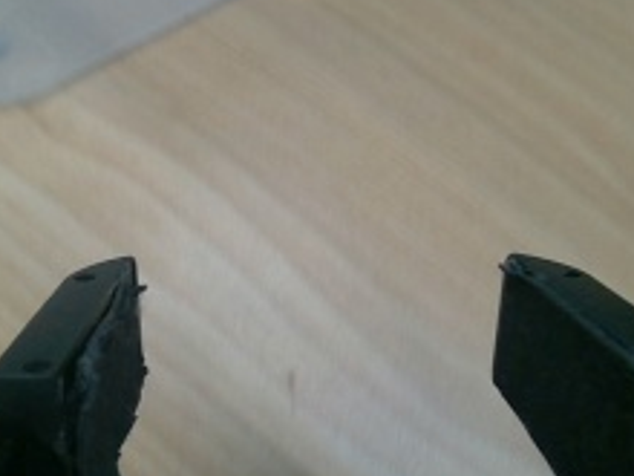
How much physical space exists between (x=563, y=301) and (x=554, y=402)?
0.045 ft

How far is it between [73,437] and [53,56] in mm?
155

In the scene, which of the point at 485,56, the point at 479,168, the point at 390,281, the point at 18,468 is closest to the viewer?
the point at 18,468

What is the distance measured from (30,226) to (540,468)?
0.14m

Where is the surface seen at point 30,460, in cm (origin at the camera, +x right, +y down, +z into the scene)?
(-3.1, 2.4, 6.5)

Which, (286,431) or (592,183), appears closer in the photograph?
(286,431)

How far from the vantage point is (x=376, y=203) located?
0.19 m

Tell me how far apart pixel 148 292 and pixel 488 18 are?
0.548ft

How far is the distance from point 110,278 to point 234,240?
82 mm

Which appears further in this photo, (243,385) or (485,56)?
(485,56)

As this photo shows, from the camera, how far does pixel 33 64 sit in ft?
0.61

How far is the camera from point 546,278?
0.09 meters

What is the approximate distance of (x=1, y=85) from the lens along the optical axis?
0.18 m

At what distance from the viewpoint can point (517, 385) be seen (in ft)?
0.31

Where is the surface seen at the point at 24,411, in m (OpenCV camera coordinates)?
(-0.031, 0.018, 0.064)

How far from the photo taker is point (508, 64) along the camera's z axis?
0.23 meters

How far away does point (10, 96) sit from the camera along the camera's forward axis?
178 millimetres

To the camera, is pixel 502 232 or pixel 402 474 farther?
pixel 502 232

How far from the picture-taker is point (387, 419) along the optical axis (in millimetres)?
154

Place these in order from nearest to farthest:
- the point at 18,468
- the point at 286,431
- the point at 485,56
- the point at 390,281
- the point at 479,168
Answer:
the point at 18,468
the point at 286,431
the point at 390,281
the point at 479,168
the point at 485,56

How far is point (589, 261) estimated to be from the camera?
0.19m

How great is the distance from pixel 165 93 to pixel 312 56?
0.172ft

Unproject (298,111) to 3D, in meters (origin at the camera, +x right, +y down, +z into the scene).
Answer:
(-0.006, -0.040, 0.199)
